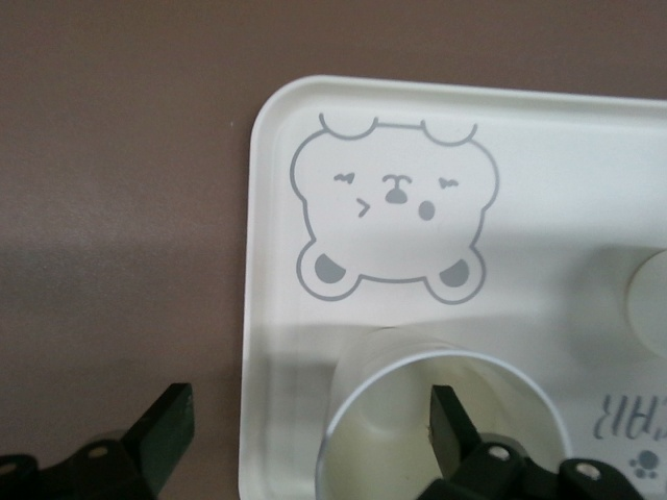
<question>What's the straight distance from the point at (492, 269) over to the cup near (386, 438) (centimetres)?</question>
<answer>9.9 cm</answer>
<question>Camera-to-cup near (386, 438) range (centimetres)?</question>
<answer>19.9 cm</answer>
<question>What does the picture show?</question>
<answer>It shows a black gripper reaching toward a pale cup on a white tray decorated with a cartoon bear.</answer>
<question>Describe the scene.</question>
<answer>A white tray with rounded corners sits on a brown surface, with a grey cartoon bear printed upside down on it. A pale, open cup stands on the tray, and another round white object is partly visible at the right edge. Two black gripper fingers reach in from the bottom, one of them over the cup.</answer>
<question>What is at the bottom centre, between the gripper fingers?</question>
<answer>It is a pale, open cup.</answer>
